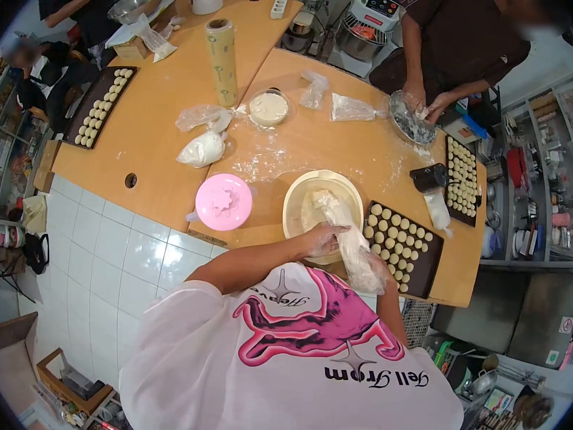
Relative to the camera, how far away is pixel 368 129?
2.233 ft

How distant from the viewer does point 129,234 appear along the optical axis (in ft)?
3.79

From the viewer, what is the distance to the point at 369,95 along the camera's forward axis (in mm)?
689

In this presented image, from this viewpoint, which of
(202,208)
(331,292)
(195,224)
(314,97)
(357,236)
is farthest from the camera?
(314,97)

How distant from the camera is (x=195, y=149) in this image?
53.3cm

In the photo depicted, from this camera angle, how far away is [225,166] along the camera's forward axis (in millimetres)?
594

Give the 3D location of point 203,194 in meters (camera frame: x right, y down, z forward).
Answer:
(-0.170, -0.043, 0.431)

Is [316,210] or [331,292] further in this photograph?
[316,210]

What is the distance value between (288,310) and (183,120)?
0.58 meters

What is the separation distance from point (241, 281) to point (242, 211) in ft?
0.48

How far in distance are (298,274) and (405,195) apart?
1.633 ft

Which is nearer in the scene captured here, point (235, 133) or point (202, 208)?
point (202, 208)

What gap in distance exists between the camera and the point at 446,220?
0.65 metres

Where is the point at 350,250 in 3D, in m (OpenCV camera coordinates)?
(0.149, 0.082, 0.496)

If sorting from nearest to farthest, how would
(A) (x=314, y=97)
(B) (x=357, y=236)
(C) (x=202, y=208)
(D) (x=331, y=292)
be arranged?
(D) (x=331, y=292) → (C) (x=202, y=208) → (B) (x=357, y=236) → (A) (x=314, y=97)

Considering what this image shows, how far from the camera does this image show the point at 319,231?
477mm

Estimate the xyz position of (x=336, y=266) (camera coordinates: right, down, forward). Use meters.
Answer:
(0.143, 0.148, 0.614)

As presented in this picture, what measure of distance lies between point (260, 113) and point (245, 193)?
0.29m

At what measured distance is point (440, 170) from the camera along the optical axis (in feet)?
1.85

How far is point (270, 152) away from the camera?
61.8cm

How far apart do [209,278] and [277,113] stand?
487 mm

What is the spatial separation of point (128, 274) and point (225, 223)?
1205 millimetres

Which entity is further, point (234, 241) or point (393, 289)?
point (234, 241)
